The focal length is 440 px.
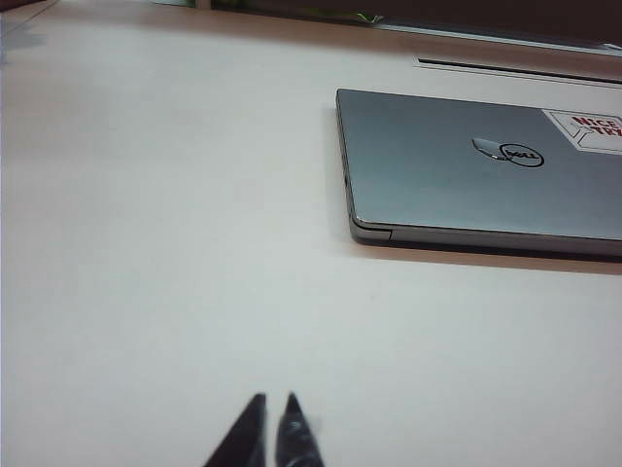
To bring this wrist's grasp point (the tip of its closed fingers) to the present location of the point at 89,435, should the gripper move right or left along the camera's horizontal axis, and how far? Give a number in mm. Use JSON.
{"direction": "left", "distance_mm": 93}

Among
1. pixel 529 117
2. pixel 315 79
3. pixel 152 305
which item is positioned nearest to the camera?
pixel 152 305

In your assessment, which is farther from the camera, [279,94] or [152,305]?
[279,94]

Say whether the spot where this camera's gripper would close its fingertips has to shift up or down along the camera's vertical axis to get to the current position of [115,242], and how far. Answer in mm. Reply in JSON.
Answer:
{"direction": "up", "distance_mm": 33}

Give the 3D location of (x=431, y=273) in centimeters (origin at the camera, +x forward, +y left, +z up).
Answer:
(30.1, -7.6, -2.7)

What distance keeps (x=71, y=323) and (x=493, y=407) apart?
0.229 metres

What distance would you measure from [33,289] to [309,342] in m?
0.161

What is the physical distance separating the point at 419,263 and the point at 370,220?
1.79 inches

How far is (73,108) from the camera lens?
41.4cm

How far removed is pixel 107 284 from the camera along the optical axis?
0.865ft

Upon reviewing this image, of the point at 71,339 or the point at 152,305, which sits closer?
the point at 71,339

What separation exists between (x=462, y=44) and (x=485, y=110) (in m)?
0.293

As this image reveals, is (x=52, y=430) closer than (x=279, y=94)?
Yes

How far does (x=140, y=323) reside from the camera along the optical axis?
0.246 m

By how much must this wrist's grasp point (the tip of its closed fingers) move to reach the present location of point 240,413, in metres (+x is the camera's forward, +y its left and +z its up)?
(0.118, 0.029, -0.048)

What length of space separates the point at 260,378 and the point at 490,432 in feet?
0.386

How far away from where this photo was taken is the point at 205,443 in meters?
0.201

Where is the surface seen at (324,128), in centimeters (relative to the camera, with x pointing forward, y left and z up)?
(44.1, -0.5, 10.6)

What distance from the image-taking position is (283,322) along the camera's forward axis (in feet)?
0.841

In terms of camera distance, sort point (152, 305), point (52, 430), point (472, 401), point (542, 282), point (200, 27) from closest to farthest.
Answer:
point (52, 430) < point (472, 401) < point (152, 305) < point (542, 282) < point (200, 27)

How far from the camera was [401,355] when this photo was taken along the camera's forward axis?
24.8cm

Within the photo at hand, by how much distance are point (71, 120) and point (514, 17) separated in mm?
655

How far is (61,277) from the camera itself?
10.38 inches

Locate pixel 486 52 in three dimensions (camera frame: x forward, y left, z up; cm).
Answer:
(68.3, -25.7, 28.1)

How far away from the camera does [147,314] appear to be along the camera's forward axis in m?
0.250

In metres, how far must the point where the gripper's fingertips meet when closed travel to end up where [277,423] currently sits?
0.129

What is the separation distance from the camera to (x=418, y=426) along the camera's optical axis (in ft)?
0.715
